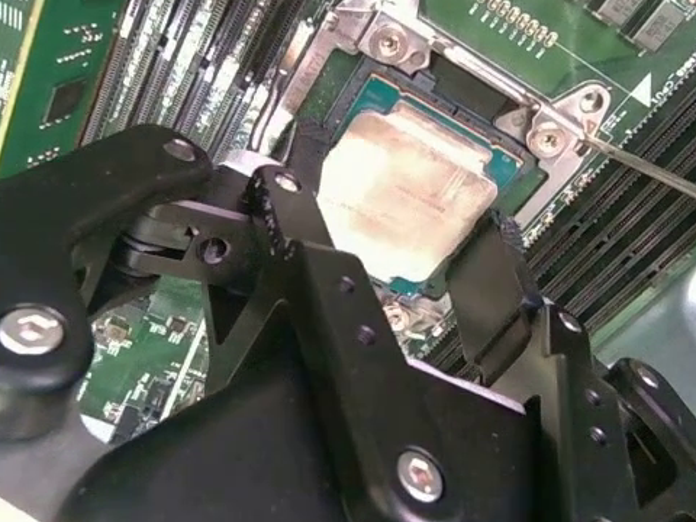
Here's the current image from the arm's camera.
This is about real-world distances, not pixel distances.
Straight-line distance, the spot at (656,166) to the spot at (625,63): 2.6 centimetres.
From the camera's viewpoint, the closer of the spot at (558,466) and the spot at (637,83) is the spot at (558,466).
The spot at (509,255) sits 13.4 centimetres from the camera.
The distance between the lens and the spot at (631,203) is 15.4 centimetres.
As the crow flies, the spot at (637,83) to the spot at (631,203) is 3.4 centimetres.
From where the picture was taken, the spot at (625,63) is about 13.2 centimetres away.
